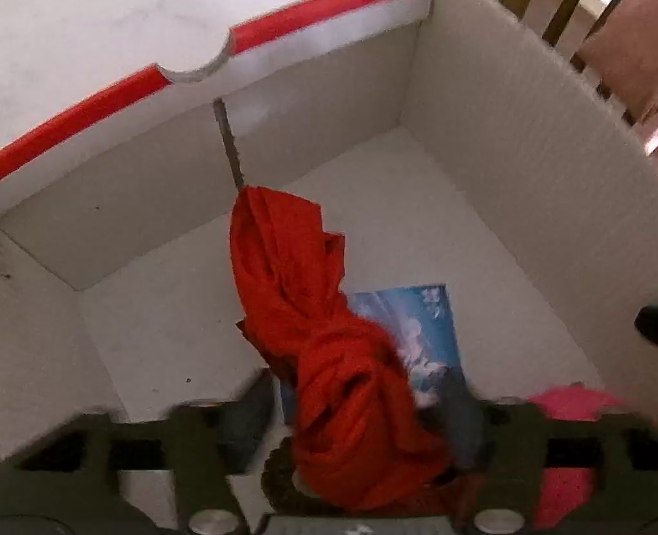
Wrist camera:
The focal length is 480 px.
- Which lies at the greater depth: pixel (327, 41) or pixel (402, 241)?
= pixel (402, 241)
- Find how much deeper pixel (579, 257) is than pixel (247, 408) in this image. Use millimeters. Digits only.
= 101
- How distant is pixel (579, 257) from pixel (247, 408)? Use millimeters. Digits only.
= 168
